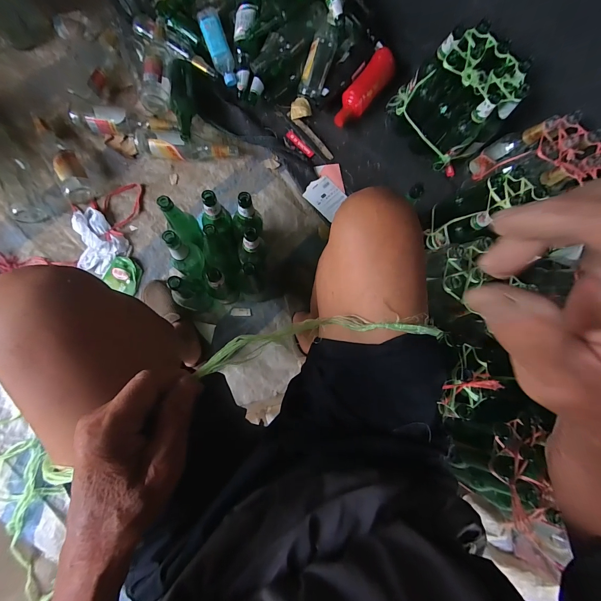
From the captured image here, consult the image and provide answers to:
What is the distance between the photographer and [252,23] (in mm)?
884

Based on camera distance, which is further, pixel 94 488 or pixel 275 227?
pixel 275 227

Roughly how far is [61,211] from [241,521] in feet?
3.06

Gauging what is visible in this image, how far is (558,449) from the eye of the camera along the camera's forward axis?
0.837ft

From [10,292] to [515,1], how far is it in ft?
3.96

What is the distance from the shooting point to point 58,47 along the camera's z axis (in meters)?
0.91

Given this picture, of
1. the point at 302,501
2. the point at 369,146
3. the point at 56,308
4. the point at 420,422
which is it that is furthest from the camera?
the point at 369,146

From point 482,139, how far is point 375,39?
1.692 feet

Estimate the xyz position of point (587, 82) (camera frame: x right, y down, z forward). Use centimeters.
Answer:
(70.9, -53.9, 72.7)

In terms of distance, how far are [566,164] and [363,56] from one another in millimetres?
677

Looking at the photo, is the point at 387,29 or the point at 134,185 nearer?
the point at 134,185

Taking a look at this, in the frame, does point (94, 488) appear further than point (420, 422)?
No

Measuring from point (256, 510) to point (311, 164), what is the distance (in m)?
0.89

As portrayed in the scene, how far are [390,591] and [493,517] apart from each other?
757mm

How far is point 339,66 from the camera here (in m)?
0.95

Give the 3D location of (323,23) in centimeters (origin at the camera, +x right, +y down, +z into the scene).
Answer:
(6.8, -83.6, 88.7)

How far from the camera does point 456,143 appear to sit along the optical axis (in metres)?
0.87

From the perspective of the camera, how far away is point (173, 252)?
603mm

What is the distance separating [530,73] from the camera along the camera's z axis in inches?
31.74

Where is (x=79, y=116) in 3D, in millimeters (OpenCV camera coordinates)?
(-622, -517, 827)

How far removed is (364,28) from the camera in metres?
1.00

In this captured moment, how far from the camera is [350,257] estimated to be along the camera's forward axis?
13.70 inches

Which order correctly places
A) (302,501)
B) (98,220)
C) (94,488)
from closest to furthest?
(94,488)
(302,501)
(98,220)
